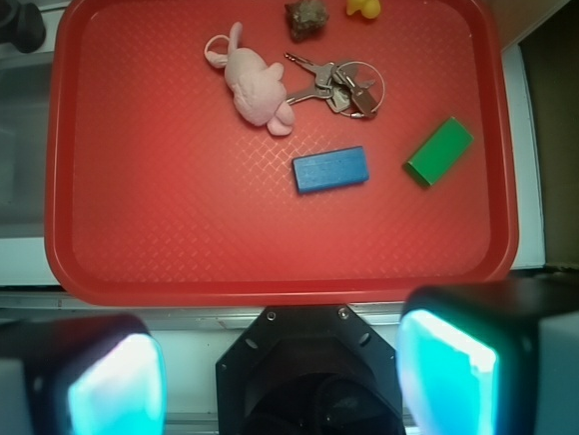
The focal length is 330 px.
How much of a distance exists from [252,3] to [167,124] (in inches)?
5.40

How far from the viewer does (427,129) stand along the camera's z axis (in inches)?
11.71

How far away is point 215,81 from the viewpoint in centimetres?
28.9

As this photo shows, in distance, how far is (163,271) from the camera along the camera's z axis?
10.83 inches

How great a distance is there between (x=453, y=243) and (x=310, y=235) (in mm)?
129

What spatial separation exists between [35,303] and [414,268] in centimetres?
33.6

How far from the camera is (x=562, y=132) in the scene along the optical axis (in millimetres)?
277

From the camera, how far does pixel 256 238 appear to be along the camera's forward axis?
11.10 inches

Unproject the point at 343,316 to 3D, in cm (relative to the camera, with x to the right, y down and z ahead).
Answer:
(4.3, 7.8, 26.1)

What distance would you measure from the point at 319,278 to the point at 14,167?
0.293 meters

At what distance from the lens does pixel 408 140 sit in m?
0.295

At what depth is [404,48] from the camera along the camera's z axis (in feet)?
0.987

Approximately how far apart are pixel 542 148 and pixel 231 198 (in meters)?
0.296

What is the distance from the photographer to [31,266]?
272 mm

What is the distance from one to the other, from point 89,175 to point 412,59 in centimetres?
31.0

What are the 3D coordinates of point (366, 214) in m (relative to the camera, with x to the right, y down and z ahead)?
(0.068, -0.003, 0.289)

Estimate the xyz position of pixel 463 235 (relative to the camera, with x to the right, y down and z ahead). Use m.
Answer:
(0.156, 0.016, 0.293)

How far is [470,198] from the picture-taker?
29.6cm
